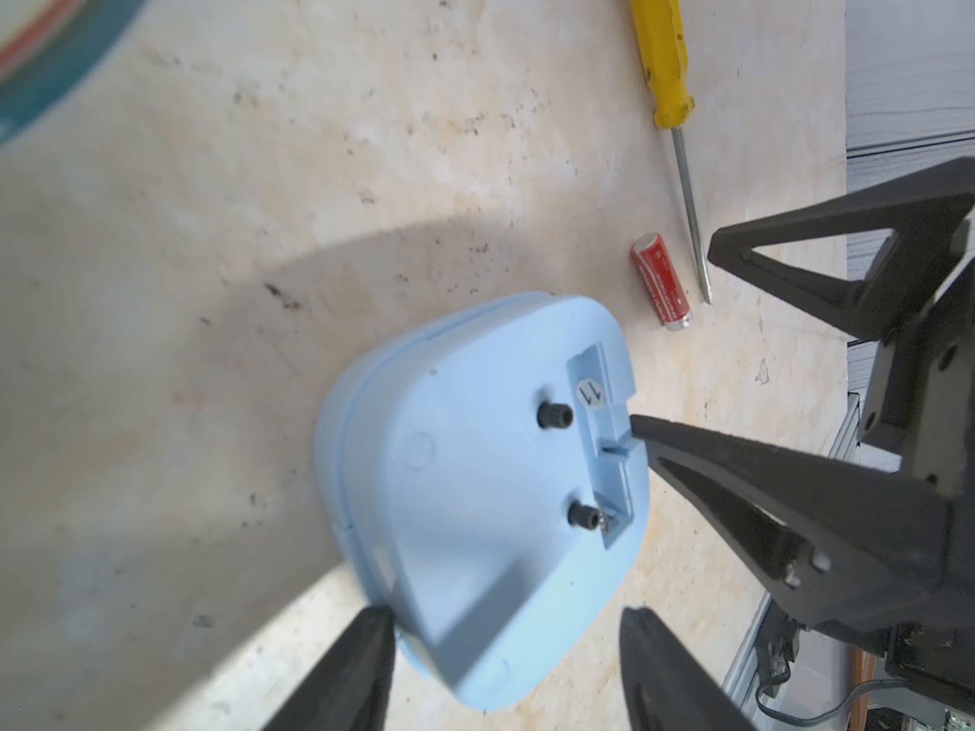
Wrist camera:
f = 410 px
Which direction along the image's vertical axis must the gripper shift to point at the screwdriver?
A) up
B) down
A
Please state the horizontal and vertical adjustment that aligns the gripper's axis with the red battery.
A) right: 7 cm, then down: 6 cm
B) left: 7 cm, then up: 6 cm
C) right: 7 cm, then up: 6 cm
D) left: 7 cm, then down: 6 cm
C
From the wrist camera view, is the screwdriver on the gripper's left side?
A) Yes
B) No
B
What forward distance along the gripper's pointing direction separates the fingertips from the red battery?
A) 18 cm
B) 8 cm
C) 12 cm
D) 27 cm
C
Quick check: fingertips to the screwdriver, along the approach axis, how far?
A) 15 cm
B) 3 cm
C) 5 cm
D) 9 cm
A
